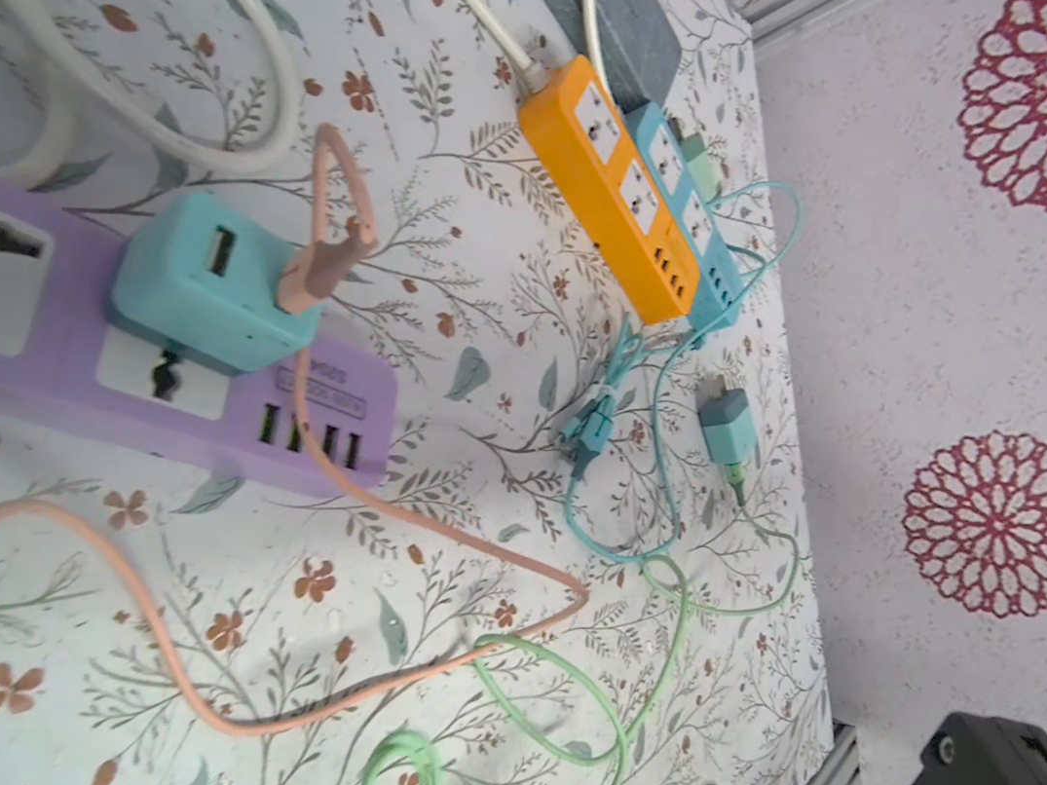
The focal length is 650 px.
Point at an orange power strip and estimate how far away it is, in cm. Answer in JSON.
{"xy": [582, 144], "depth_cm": 35.6}
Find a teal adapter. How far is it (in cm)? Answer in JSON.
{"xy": [200, 274], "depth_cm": 16.4}
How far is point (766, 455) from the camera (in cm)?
57.3
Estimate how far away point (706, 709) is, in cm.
46.9
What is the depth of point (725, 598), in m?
0.506
